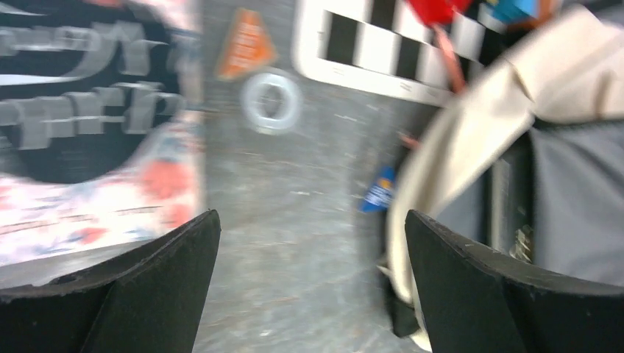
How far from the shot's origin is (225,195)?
0.243 meters

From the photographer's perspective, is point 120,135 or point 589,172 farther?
point 589,172

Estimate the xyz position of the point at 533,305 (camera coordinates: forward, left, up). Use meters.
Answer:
(0.062, -0.043, -0.025)

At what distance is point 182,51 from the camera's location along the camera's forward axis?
19.2cm

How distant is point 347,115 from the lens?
0.280 meters

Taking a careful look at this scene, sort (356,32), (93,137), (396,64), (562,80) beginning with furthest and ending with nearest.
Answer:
1. (562,80)
2. (396,64)
3. (356,32)
4. (93,137)

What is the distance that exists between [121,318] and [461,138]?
0.262m

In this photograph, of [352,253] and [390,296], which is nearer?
[352,253]

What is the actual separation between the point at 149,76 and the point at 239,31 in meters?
0.074

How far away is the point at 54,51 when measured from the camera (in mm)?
158

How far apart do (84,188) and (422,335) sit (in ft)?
1.100

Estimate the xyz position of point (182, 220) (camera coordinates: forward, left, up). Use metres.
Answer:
(0.209, 0.088, -0.029)

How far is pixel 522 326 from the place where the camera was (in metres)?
0.066

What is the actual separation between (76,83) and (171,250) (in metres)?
0.128

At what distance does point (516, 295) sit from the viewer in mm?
67

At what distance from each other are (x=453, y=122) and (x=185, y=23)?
8.51 inches

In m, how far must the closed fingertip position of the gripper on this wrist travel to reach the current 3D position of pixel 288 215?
0.125

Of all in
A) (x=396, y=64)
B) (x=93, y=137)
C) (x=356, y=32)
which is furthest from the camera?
(x=396, y=64)

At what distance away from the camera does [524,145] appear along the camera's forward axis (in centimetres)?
31.3

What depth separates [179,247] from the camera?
10.3cm

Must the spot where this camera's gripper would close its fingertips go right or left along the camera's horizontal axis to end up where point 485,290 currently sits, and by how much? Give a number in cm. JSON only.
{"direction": "right", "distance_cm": 4.4}

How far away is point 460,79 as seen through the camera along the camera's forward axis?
0.322m

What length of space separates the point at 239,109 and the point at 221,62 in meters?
0.034

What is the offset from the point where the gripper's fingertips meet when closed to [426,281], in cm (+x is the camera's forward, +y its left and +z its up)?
(-2.9, -4.3, -2.1)

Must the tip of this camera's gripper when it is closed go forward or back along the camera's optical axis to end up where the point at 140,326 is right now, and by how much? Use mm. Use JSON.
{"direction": "back", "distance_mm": 69}

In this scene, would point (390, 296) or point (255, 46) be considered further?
point (390, 296)

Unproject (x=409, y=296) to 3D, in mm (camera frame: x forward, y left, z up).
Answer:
(307, -89, -115)
